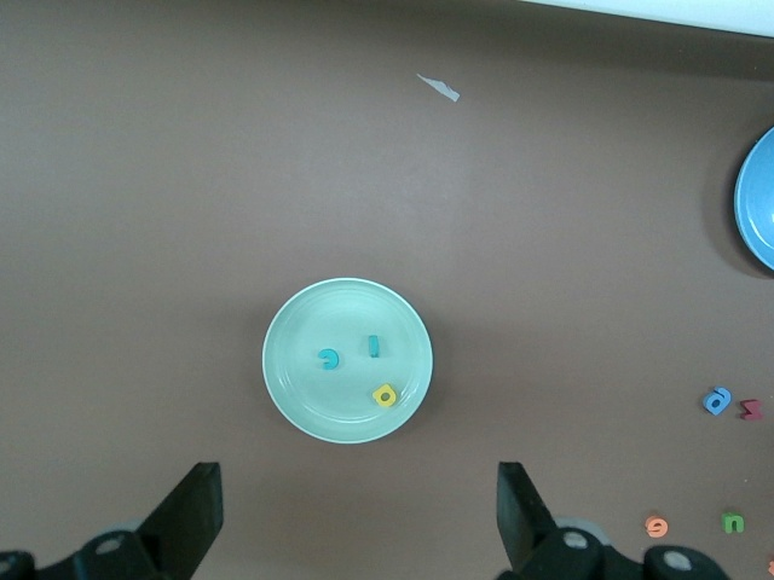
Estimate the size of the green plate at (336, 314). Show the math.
Real size: about 19.6 cm
Edge pixels: (263, 360), (432, 360)
Apparent size = 432 - 263 = 169 px
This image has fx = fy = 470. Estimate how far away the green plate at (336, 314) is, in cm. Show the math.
Depth = focal length * real size / apparent size = 470 * 19.6 / 169 = 54.5 cm
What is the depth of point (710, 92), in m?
0.539
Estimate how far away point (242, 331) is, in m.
0.562
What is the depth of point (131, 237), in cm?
54.7
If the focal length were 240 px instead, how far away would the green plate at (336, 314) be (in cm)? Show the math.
Depth = focal length * real size / apparent size = 240 * 19.6 / 169 = 27.8 cm
